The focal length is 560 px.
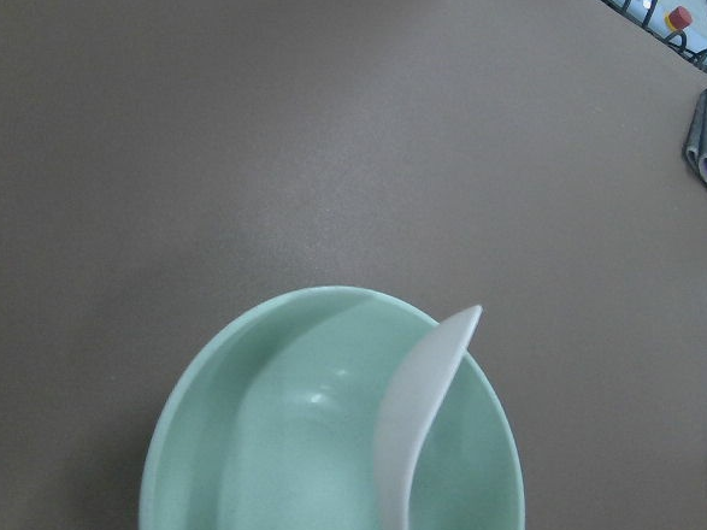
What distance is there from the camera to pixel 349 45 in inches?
12.78

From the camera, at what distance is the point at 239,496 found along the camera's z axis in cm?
20.4

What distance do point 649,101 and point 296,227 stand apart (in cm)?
37.4

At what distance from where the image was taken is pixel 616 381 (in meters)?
0.337

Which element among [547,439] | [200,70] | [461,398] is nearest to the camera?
[461,398]

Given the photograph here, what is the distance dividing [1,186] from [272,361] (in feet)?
0.394

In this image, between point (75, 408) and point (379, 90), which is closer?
point (75, 408)

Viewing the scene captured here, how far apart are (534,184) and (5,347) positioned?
303mm

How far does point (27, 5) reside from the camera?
9.36 inches

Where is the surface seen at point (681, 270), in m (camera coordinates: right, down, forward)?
(0.243, 0.004, 0.414)

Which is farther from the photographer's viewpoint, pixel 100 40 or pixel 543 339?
pixel 543 339

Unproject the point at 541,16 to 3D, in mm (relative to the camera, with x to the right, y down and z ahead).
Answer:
(147, -195, 441)

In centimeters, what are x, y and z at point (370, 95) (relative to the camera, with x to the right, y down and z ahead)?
(1.0, -9.6, 31.8)

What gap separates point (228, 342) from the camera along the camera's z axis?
170 millimetres

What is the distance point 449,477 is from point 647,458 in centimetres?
17.6

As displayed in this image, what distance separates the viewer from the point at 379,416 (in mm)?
172

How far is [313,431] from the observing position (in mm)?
223

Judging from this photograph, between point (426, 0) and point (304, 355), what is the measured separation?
10.73 inches

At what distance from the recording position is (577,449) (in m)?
0.302

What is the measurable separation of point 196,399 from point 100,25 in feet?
0.587

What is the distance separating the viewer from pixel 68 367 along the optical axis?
7.81 inches

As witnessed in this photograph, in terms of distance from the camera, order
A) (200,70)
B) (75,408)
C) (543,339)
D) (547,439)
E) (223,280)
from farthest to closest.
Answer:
(543,339), (547,439), (200,70), (223,280), (75,408)

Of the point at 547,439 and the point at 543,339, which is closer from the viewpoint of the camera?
the point at 547,439
